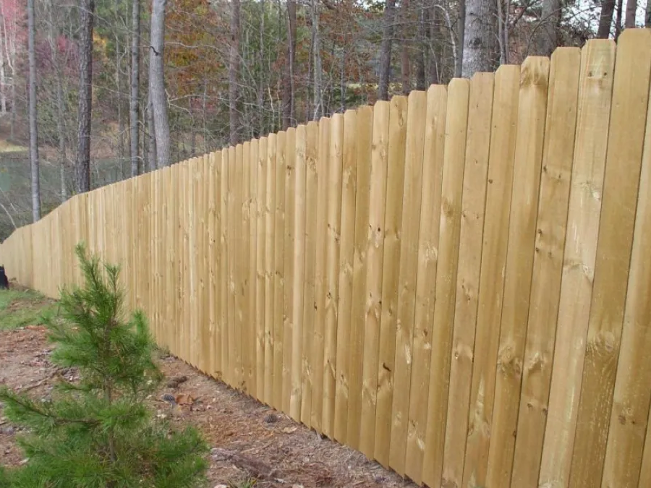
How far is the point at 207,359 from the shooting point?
4.69 m

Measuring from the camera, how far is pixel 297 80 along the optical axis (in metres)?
16.1

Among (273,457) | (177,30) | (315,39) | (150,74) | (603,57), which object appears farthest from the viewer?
(177,30)

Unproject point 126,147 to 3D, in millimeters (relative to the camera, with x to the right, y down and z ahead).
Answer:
(-7941, -3896, 23187)

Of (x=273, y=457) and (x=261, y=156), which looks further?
(x=261, y=156)

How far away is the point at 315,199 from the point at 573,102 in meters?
1.67

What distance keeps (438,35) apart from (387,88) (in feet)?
7.16

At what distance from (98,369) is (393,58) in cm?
1709

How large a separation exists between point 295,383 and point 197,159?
2.07 meters

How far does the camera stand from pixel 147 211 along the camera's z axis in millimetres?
5601

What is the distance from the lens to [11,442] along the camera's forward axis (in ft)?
12.1

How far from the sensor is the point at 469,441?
2298 mm

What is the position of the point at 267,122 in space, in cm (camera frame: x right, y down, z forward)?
(-164, -350, 1632)

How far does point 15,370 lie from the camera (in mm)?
5117

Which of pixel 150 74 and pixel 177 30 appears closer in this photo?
pixel 150 74

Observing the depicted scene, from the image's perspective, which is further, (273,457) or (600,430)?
(273,457)

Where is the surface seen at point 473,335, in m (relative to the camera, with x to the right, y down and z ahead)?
(0.60, 0.38, 2.25)

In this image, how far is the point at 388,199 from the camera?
267cm

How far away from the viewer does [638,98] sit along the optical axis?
1.64 meters

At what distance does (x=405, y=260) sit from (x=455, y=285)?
1.07 feet

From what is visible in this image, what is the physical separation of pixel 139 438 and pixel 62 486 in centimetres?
29

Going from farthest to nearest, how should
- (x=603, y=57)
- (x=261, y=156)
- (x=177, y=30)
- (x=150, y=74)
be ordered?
(x=177, y=30)
(x=150, y=74)
(x=261, y=156)
(x=603, y=57)

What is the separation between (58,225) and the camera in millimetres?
9109
